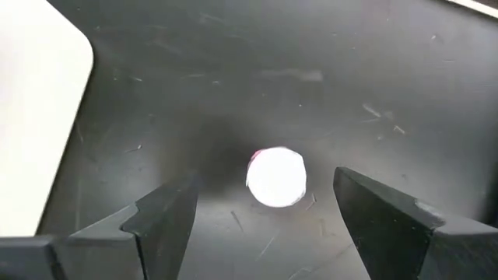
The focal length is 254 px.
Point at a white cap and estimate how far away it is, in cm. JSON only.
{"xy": [275, 178], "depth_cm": 10.5}
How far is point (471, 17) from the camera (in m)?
0.177
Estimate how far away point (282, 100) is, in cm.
17.5
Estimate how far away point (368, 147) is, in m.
0.175
